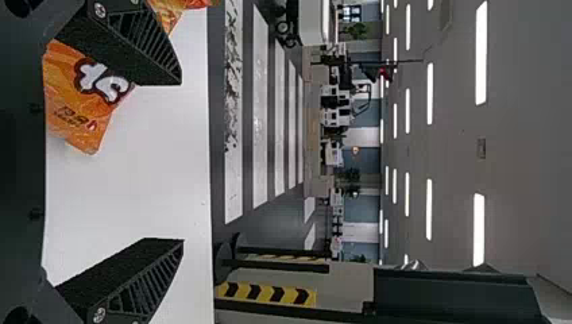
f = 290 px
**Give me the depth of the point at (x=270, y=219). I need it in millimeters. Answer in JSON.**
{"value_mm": 3911}

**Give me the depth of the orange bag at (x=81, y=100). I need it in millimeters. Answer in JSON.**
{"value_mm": 325}

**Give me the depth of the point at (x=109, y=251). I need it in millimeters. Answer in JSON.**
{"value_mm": 367}

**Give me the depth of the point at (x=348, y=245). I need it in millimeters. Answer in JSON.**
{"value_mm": 12909}

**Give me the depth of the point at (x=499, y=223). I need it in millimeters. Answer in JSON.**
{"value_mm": 3249}

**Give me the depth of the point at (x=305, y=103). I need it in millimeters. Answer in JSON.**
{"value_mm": 6832}

